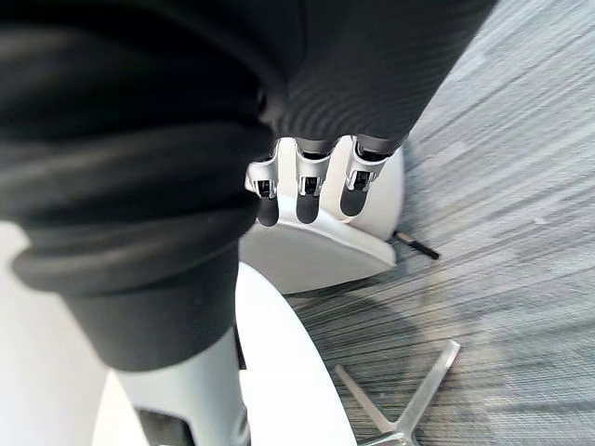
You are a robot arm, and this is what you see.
**From the camera, how far is point (572, 184)? Give it in cm. A rough figure will do.**
51cm

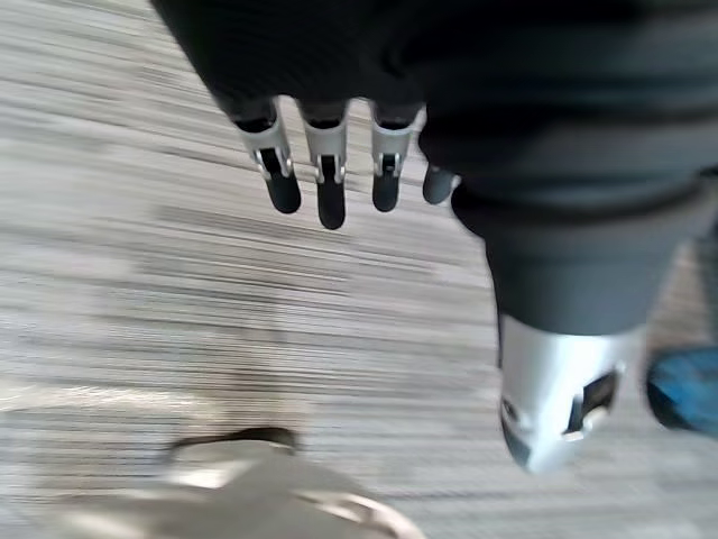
**From the camera, how far is point (419, 109)? Give it in cm. A rough figure will do.**
12cm

